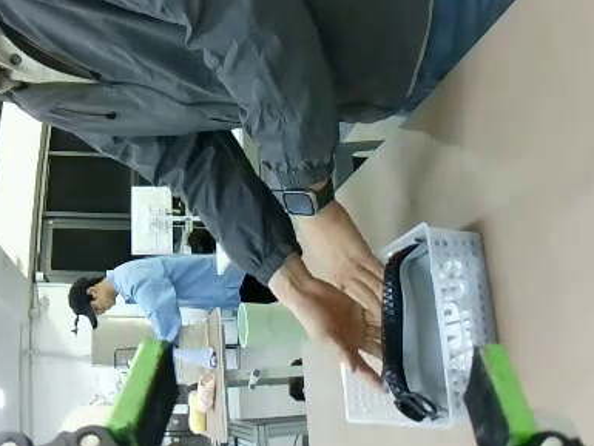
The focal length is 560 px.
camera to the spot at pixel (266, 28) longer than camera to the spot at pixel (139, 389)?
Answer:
yes
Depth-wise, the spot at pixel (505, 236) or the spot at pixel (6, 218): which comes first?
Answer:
the spot at pixel (505, 236)
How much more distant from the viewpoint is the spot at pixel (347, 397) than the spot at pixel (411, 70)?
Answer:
10.3cm
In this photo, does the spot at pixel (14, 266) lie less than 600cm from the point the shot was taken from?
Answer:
yes
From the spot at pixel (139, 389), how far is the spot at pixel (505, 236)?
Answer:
48.8cm
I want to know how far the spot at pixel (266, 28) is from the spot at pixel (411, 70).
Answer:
25.1cm
